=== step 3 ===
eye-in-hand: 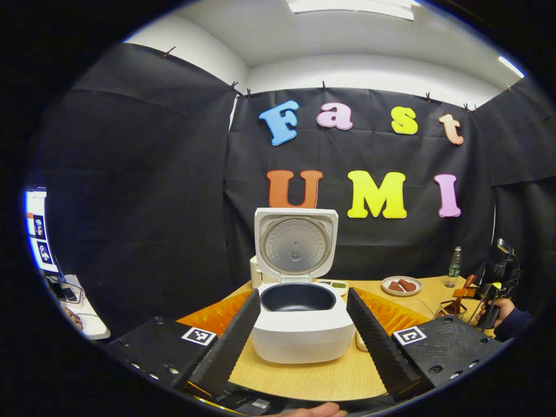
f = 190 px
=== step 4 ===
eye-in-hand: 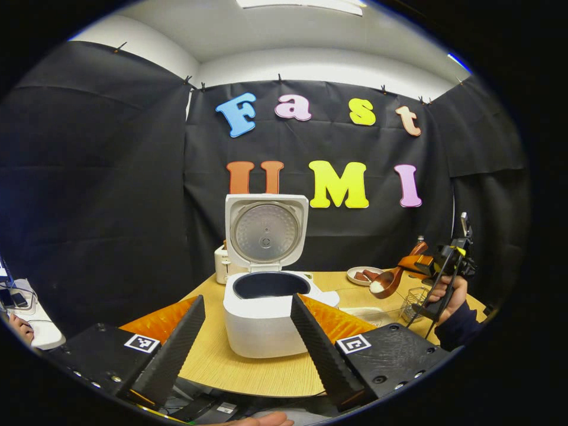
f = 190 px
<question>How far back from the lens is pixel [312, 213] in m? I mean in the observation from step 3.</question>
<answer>0.463</answer>
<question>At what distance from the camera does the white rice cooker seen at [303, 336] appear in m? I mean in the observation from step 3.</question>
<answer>0.226</answer>
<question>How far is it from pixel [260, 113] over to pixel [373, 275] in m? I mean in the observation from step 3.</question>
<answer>1.361</answer>
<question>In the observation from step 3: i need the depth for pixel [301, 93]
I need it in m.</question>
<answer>1.026</answer>
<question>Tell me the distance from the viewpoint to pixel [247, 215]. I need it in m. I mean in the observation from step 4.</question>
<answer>0.475</answer>
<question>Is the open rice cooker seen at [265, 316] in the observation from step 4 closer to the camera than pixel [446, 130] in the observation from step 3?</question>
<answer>yes</answer>
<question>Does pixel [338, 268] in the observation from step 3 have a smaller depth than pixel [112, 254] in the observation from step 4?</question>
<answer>no</answer>
